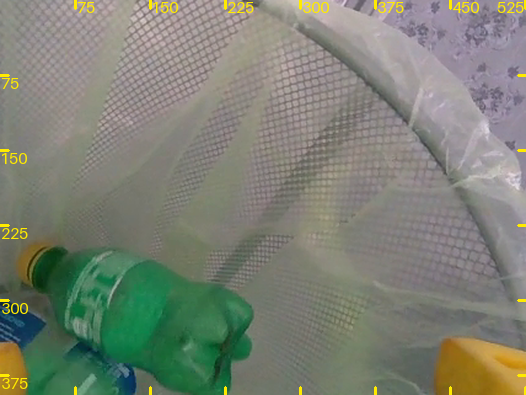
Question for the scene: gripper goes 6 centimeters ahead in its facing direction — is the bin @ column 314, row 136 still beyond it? Yes.
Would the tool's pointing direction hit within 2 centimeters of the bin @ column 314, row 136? No.
